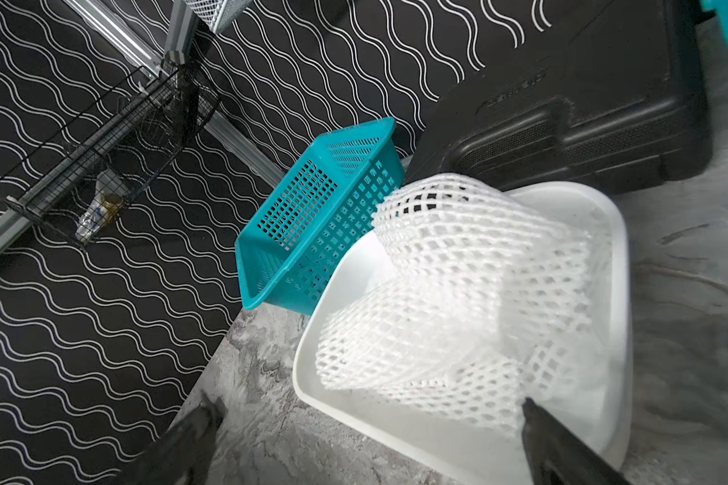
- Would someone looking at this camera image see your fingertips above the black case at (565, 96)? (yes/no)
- No.
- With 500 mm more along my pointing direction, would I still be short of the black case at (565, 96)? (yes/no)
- No.
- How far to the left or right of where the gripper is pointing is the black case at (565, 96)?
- Right: 141 mm.
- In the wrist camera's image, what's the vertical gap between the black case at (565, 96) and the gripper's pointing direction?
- Up: 79 mm.
